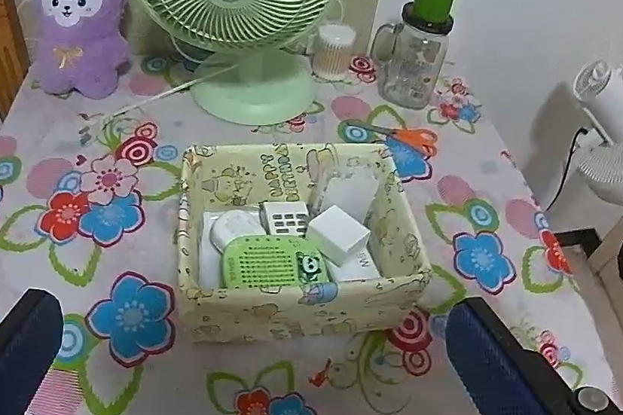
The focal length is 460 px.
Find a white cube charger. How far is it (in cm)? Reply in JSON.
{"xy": [340, 234], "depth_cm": 40.7}
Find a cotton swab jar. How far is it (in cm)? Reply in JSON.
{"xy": [334, 50], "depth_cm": 64.4}
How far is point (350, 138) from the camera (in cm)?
59.4
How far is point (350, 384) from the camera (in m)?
0.366
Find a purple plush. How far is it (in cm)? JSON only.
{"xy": [80, 19], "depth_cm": 56.0}
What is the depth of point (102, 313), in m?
0.403
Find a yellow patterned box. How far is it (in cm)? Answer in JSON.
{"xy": [306, 317], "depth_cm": 35.3}
